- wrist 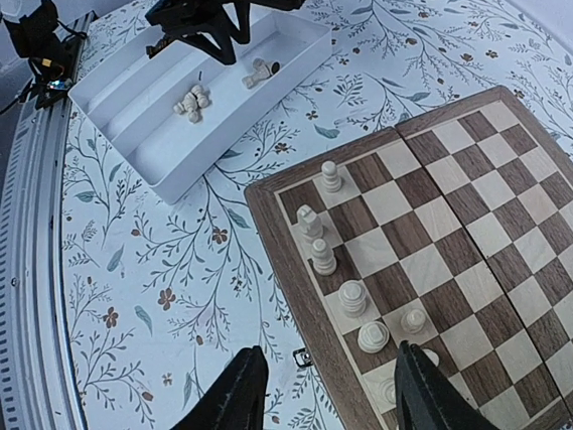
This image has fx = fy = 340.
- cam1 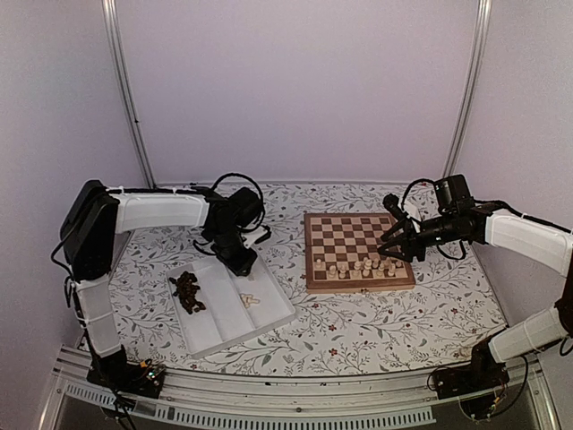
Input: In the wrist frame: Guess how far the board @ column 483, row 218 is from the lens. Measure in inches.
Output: 9.8 inches.
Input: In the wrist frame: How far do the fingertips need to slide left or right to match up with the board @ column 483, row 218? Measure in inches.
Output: Right 4.9 inches.
